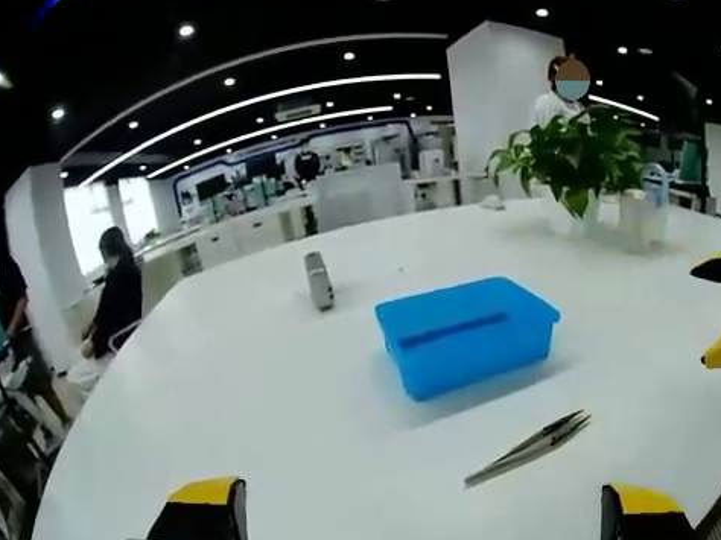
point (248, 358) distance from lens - 16.7 in
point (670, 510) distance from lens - 1.5 in
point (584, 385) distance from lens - 9.2 in
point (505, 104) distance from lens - 105.3 in
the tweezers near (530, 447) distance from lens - 7.6 in
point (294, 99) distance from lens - 185.5 in
